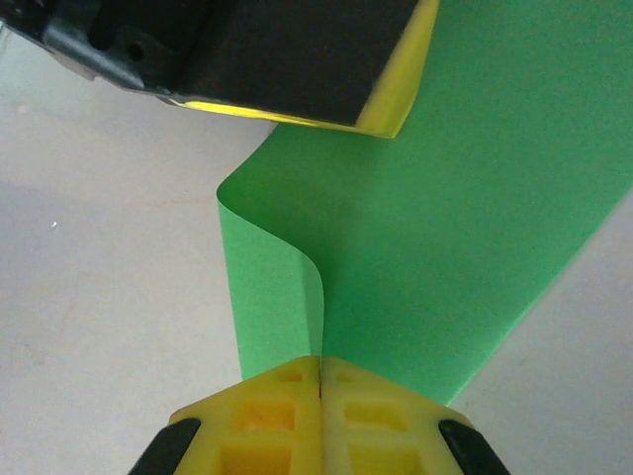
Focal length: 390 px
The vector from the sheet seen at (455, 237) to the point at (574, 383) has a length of 4.4 cm.
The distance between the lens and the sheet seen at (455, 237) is 10.7 cm.
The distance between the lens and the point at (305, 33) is 7.3 cm.
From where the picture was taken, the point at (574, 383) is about 9.0 cm away.
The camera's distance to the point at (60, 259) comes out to 20.8 cm.
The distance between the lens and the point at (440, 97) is 11.4 cm.
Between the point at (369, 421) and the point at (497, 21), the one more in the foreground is the point at (369, 421).
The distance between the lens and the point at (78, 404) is 18.4 cm.
